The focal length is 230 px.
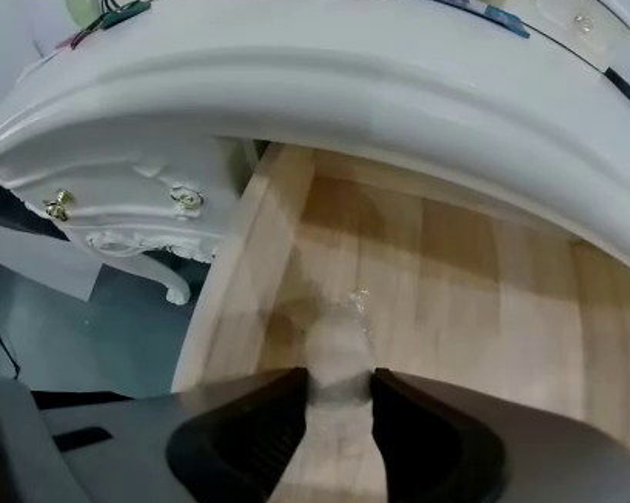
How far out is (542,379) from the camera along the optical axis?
0.115m

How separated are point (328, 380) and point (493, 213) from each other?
194 millimetres

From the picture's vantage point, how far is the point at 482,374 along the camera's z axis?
12.6cm

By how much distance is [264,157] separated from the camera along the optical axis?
112mm

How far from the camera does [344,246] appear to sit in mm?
173

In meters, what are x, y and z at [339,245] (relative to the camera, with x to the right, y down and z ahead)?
(0.018, -0.005, 0.173)

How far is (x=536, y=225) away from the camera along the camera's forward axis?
16.0 centimetres

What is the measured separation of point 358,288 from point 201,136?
5.23 inches

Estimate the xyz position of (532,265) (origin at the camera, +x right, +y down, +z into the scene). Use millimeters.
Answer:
(189, 11, 151)

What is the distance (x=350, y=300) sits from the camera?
0.157 meters

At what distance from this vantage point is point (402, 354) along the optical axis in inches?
5.50

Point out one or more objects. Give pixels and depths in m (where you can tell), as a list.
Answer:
- small clear bottle (336, 339)
- drawer floor (469, 269): 0.156 m

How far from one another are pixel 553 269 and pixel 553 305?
3.5cm

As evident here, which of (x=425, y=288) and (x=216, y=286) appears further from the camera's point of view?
(x=425, y=288)

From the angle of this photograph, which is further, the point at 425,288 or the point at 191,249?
the point at 191,249

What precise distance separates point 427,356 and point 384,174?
145 millimetres

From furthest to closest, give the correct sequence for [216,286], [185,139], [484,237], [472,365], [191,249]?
[191,249] → [484,237] → [472,365] → [185,139] → [216,286]

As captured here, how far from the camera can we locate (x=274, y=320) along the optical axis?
15.7 centimetres
